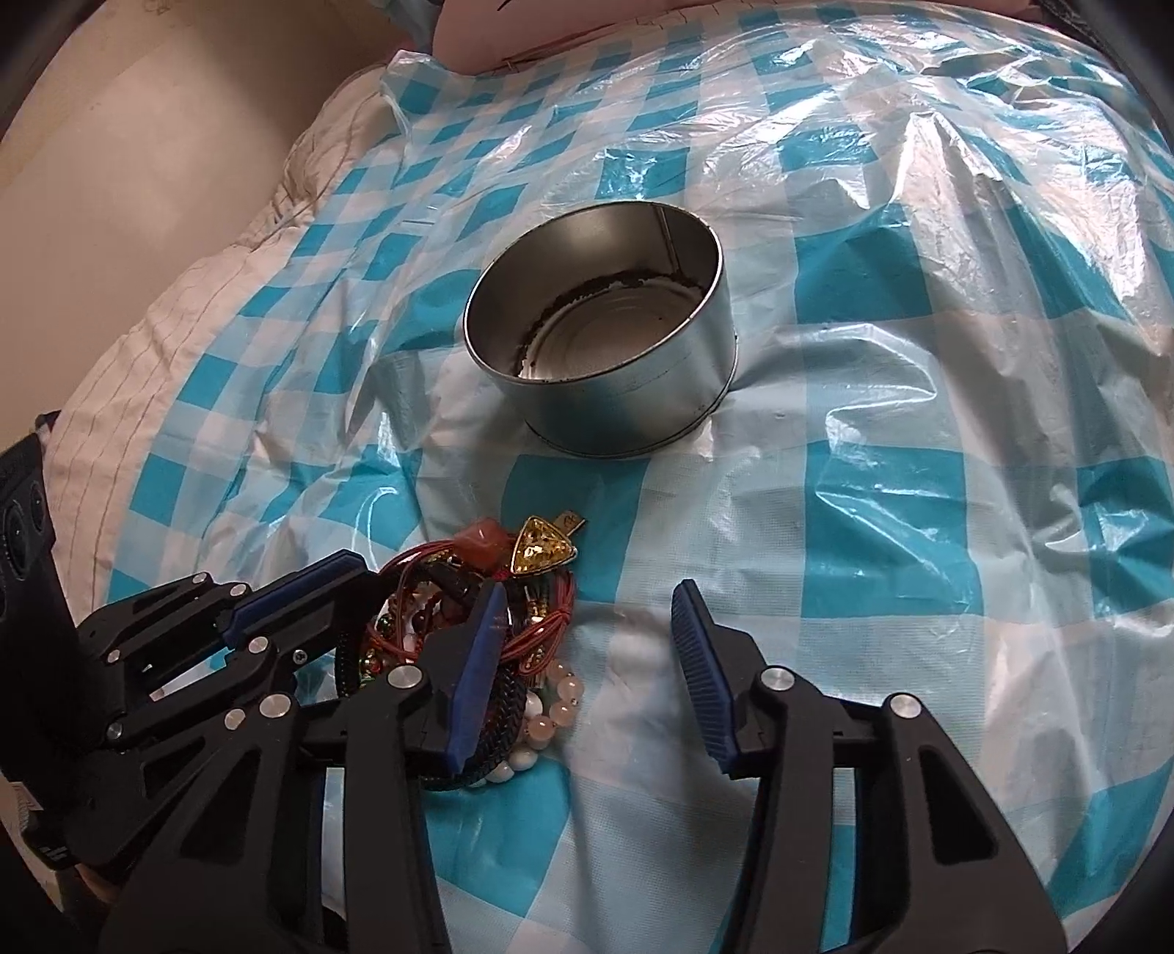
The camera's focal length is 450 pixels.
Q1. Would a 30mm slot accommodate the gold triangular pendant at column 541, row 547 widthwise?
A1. yes

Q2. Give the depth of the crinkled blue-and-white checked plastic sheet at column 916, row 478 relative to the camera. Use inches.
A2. 4.4in, roughly.

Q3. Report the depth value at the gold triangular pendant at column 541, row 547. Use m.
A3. 0.140m, roughly.

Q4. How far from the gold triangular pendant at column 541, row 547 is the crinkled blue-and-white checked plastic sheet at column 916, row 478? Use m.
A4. It comes to 0.122m.

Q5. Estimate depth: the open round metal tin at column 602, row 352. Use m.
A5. 0.193m, roughly.

